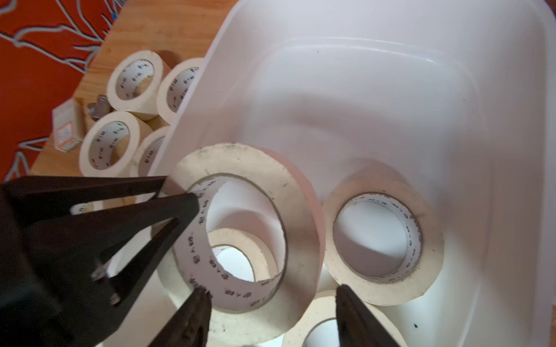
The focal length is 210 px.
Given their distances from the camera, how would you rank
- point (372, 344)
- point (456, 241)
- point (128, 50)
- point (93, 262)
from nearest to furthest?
point (372, 344), point (93, 262), point (456, 241), point (128, 50)

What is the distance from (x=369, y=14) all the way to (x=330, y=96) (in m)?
0.103

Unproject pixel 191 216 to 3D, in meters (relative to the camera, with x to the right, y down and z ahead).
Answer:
(-0.058, 0.027, 0.142)

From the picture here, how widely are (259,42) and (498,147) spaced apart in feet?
1.024

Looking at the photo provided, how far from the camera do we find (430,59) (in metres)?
0.285

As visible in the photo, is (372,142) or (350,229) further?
(372,142)

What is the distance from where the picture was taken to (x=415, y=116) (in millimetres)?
273

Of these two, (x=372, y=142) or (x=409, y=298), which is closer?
(x=409, y=298)

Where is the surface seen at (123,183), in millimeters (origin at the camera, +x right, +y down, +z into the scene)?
(-91, 6, 124)

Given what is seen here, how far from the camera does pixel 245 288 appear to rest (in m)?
0.150

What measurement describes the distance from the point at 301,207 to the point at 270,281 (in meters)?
0.065

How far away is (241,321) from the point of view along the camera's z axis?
4.97 inches

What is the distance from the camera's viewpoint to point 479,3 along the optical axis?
0.227 m

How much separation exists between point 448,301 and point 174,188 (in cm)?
26.2

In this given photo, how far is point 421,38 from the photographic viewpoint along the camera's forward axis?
27.9 centimetres

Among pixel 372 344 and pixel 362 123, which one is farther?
pixel 362 123

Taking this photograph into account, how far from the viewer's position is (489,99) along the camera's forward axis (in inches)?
8.98

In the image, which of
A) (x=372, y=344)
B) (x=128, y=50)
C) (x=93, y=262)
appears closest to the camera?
(x=372, y=344)

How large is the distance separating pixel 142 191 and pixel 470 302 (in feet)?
0.898

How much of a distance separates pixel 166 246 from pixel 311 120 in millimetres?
240

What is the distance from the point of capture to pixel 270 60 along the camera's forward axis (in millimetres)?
354

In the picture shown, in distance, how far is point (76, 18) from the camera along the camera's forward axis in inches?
18.47

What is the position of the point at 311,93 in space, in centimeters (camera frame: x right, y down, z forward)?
(4.9, -11.0, 31.8)
